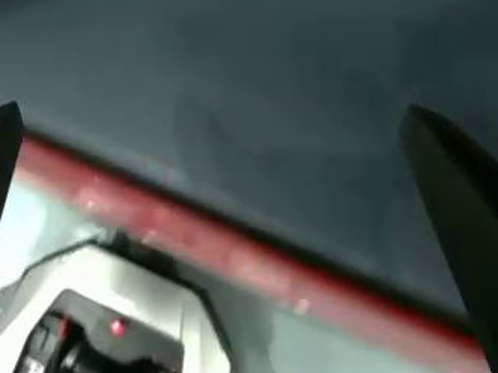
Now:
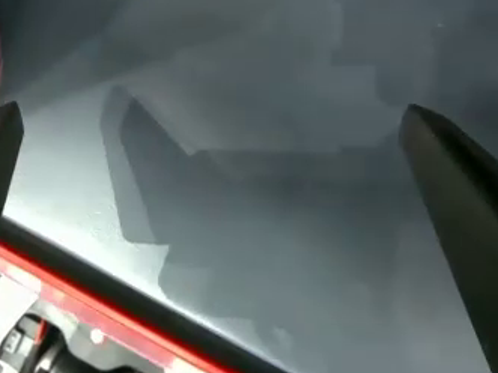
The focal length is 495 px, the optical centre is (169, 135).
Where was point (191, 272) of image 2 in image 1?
[114, 118]
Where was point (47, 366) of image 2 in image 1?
[71, 362]
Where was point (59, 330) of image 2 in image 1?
[81, 325]
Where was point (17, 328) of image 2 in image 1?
[41, 325]
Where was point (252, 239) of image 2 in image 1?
[158, 88]
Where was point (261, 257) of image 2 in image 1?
[165, 101]
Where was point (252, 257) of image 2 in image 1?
[158, 101]
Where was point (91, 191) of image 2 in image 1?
[39, 67]
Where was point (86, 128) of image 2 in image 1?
[34, 21]
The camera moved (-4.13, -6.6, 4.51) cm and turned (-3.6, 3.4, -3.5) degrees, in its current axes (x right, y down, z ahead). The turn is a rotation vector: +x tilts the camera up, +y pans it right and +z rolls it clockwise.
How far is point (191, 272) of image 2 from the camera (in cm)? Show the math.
In image 1: (114, 118)
Lens distortion: small
Without the rotation = (114, 118) rotated by (3.6, -3.4, 3.5) degrees = (86, 82)
Parallax in y = 82 - 272 = -190 px
Pixels from centre = 82 - 135 = -53 px
Depth = (focal length * move down - pixels from centre * move ahead) / parallax = (495 * (-6.6) - (-53) * 4.51) / (-190) = (-3267 - (-239.03)) / (-190) = -3027.97 / (-190) = 15.9 cm
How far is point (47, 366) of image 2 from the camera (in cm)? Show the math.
In image 1: (71, 362)
Lens distortion: small
Without the rotation = (71, 362) rotated by (3.6, -3.4, 3.5) degrees = (30, 321)
Parallax in y = 321 - 366 = -45 px
Pixels from centre = 321 - 135 = 186 px
Depth = (focal length * move down - pixels from centre * move ahead) / parallax = (495 * (-6.6) - 186 * 4.51) / (-45) = (-3267 - 838.86) / (-45) = -4105.86 / (-45) = 91.2 cm
